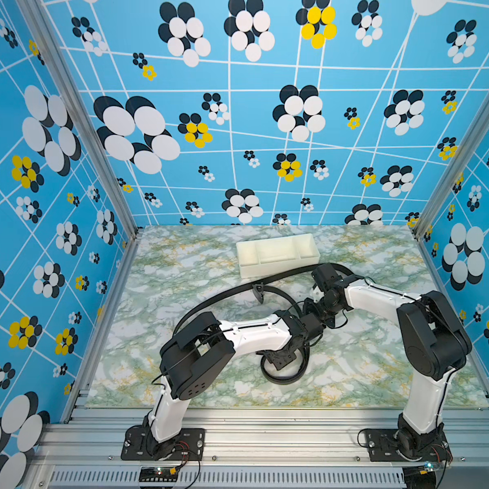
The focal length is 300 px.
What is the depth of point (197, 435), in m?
0.761
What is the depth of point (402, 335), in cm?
54.6
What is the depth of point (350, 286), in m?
0.703
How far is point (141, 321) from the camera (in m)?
0.978
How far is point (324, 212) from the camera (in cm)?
121.2
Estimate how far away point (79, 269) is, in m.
0.908
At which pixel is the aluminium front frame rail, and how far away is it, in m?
(250, 449), 0.750 m
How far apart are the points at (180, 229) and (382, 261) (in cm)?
81.1
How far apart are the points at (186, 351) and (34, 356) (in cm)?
49.0
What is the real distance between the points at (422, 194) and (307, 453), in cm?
96.1
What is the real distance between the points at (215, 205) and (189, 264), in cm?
25.7
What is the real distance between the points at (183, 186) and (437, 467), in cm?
110.8
